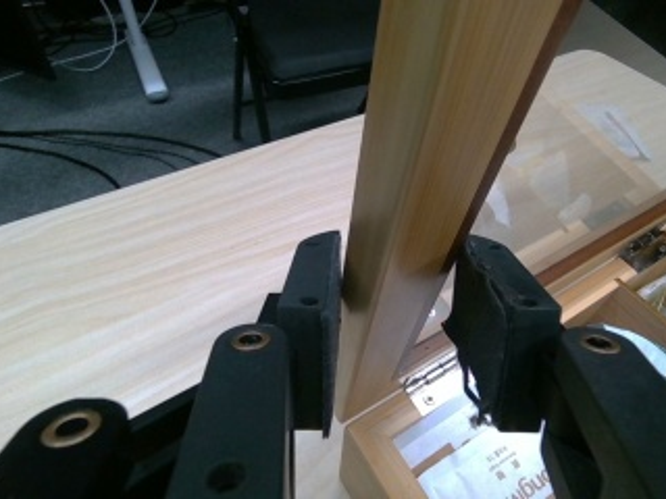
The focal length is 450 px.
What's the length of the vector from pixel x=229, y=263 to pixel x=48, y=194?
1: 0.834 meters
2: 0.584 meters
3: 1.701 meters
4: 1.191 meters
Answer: 4
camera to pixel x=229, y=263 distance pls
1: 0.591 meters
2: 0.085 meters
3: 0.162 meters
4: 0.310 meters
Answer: 4
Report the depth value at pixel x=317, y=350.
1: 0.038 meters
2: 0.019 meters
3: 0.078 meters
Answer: 3
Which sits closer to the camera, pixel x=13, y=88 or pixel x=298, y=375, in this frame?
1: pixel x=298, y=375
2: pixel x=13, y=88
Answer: 1
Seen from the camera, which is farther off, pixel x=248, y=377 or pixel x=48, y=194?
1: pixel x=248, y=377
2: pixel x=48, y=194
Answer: 2
